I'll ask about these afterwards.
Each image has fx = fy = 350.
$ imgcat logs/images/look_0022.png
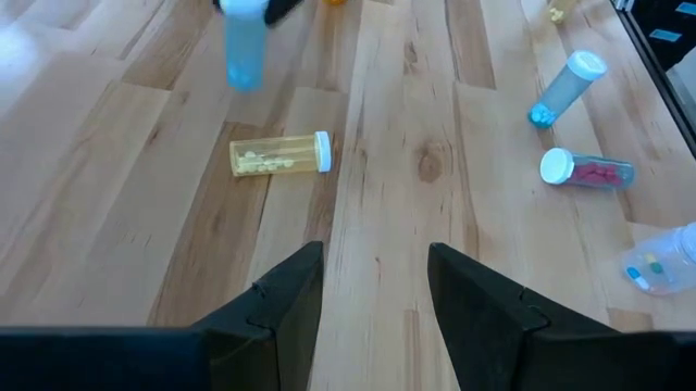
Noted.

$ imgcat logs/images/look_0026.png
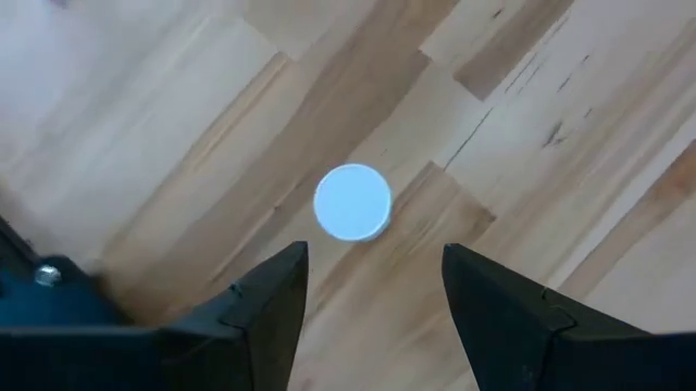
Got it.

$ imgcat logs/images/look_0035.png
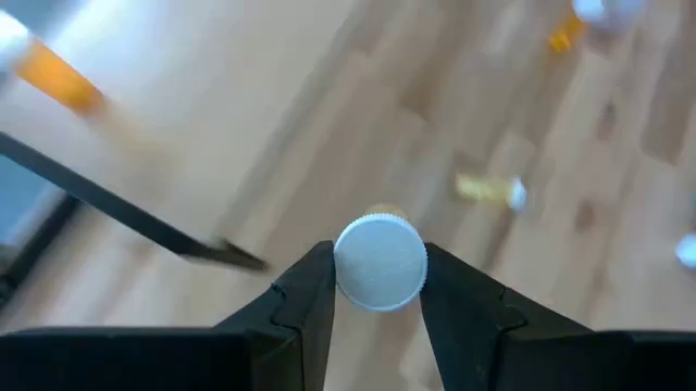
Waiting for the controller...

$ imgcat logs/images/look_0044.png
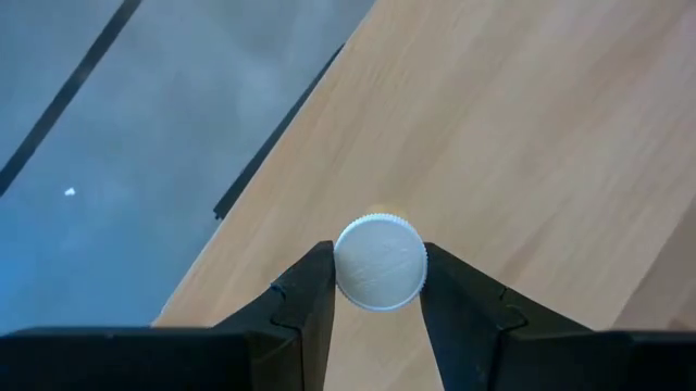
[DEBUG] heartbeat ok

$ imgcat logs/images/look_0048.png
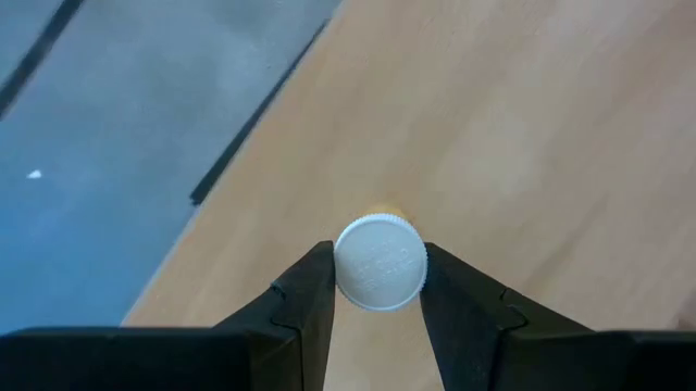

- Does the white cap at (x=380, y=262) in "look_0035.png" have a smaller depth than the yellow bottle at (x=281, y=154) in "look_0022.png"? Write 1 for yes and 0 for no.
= 1
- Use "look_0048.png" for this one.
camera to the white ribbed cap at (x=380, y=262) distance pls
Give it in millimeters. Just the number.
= 96
